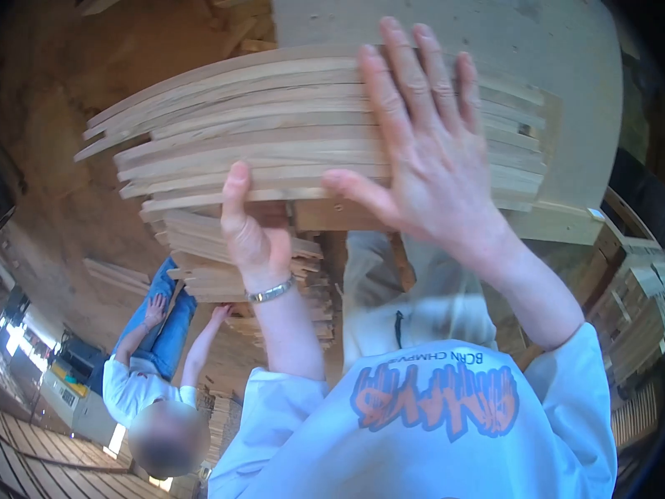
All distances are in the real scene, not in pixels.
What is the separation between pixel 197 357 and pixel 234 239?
85.9 cm

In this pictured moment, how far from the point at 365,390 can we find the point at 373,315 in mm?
268

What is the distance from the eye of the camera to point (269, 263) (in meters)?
0.251

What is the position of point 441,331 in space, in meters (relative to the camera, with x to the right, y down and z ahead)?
(0.201, 0.145, 0.421)

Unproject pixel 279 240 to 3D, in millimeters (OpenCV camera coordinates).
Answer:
(-55, -9, 262)

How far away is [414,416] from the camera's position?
0.613 feet

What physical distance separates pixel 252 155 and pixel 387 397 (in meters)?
0.261

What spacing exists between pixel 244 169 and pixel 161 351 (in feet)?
3.780

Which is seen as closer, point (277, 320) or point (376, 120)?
point (376, 120)

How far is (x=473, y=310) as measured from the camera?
16.87 inches

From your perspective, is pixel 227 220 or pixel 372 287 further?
pixel 372 287

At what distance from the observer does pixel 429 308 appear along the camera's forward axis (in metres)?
0.462

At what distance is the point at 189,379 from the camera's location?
2.599 ft

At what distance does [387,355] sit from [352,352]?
0.214 meters

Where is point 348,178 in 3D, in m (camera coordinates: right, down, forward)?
(0.013, -0.054, 0.190)

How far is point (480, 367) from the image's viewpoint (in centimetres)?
23.2

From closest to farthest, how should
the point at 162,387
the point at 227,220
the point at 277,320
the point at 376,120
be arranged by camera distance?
the point at 376,120 < the point at 227,220 < the point at 277,320 < the point at 162,387

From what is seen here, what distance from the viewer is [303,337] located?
302 millimetres

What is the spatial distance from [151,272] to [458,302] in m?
1.989

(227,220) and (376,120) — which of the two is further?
(227,220)

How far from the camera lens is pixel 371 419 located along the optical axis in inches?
8.08

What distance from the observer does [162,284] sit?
989 mm

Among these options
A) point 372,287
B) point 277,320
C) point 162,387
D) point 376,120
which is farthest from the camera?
point 162,387
